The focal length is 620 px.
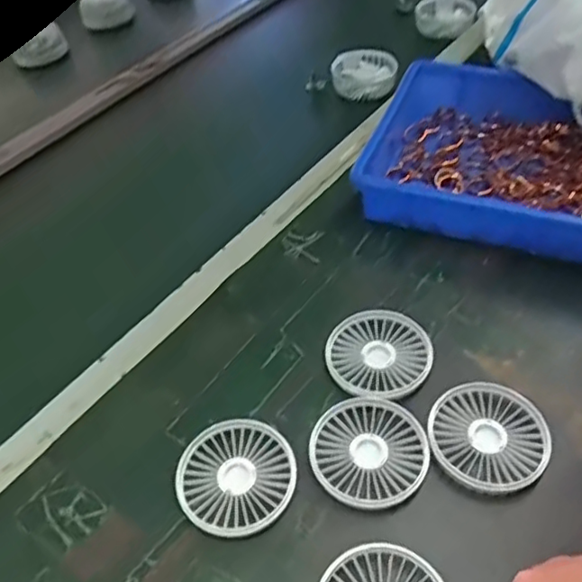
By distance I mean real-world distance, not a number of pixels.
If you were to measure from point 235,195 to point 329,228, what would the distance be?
0.373 m

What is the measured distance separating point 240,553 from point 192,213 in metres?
0.658

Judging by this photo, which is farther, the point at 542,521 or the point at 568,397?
the point at 568,397

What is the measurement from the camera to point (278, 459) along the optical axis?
0.476m

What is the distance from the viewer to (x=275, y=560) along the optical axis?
43.1 centimetres

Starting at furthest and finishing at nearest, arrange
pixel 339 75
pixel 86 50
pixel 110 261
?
pixel 86 50 → pixel 110 261 → pixel 339 75

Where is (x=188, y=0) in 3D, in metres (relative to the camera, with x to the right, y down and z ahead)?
(-0.196, -0.556, 1.189)

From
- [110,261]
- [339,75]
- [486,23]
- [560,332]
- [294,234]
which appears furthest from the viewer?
[110,261]

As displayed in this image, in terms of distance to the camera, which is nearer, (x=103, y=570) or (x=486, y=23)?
(x=103, y=570)

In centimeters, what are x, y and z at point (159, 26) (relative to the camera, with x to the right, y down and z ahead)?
(-24.3, -49.1, 115.4)

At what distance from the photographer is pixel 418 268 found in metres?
0.605

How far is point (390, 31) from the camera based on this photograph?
1072mm

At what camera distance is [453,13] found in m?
0.959

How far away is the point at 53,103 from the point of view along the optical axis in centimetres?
105.6

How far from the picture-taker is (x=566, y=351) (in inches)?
21.35

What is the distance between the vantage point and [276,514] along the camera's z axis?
1.453 feet

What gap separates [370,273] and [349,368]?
0.126m

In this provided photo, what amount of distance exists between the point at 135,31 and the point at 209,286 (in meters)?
0.751

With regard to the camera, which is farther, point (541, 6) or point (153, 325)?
point (541, 6)

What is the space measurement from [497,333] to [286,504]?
0.244 meters

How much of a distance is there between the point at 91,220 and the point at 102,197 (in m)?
0.039

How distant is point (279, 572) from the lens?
42.6cm

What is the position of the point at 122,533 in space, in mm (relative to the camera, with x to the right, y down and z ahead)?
(-124, 179, 457)
